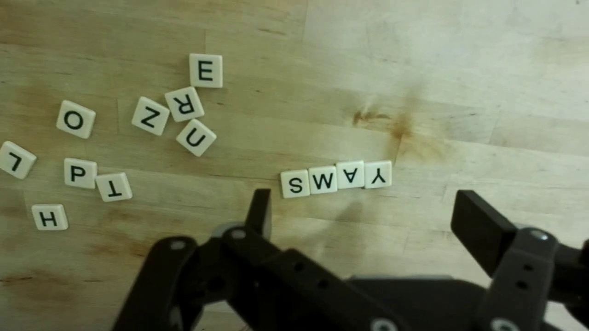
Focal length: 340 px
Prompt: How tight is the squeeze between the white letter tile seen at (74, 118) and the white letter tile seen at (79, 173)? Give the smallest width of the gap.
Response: Roughly 0.015 m.

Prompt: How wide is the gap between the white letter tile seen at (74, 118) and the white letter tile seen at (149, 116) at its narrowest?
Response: Roughly 0.022 m.

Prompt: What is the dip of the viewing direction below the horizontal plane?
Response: Roughly 68°.

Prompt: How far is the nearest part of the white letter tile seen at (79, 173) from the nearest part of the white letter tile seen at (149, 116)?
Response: Roughly 0.039 m.

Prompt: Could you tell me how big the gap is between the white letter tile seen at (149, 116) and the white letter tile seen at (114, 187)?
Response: Roughly 0.035 m.

